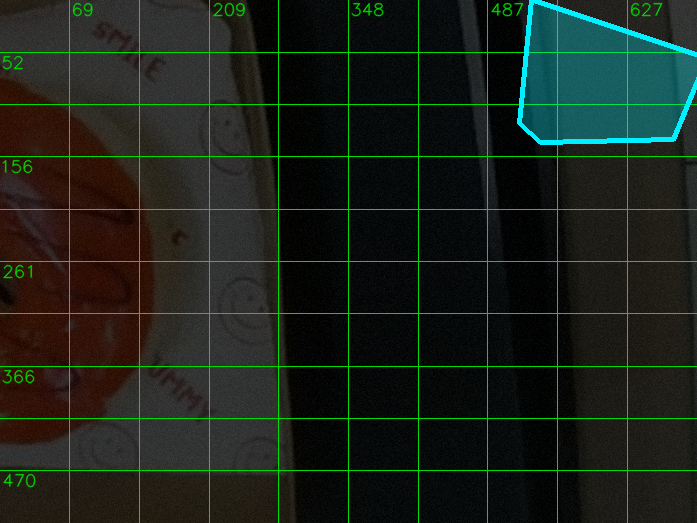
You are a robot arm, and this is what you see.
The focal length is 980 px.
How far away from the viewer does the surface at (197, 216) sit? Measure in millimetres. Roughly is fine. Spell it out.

two hundred forty millimetres

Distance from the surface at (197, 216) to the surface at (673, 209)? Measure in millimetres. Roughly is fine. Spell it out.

one hundred seventeen millimetres

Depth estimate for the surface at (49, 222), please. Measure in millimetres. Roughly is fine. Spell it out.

two hundred twenty millimetres

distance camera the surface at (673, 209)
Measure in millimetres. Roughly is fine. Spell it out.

two hundred thirty-one millimetres

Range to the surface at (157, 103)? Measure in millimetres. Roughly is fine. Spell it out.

two hundred thirty millimetres

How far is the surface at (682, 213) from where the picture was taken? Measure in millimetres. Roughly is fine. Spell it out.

two hundred thirty-one millimetres

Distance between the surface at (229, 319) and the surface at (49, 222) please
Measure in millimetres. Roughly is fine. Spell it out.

fifty-four millimetres

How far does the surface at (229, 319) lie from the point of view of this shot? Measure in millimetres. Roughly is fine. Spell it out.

two hundred forty-eight millimetres

